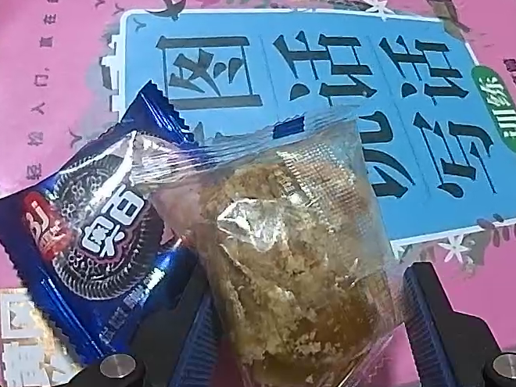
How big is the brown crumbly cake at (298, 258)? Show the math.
Actual size ≈ 4.9 cm
Edges: (263, 160), (338, 369)
Size in pixels = √((338 − 263)² + (369 − 160)²) = 222 px
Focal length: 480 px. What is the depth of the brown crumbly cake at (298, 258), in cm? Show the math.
Depth = focal length × actual size / size in pixels = 480 × 4.9 / 222 = 10.6 cm
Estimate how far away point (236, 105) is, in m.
0.18
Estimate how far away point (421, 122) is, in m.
0.20
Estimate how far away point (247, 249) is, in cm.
9.6
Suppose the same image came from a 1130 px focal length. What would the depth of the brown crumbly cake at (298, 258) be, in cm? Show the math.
Depth = focal length × actual size / size in pixels = 1130 × 4.9 / 222 = 24.9 cm
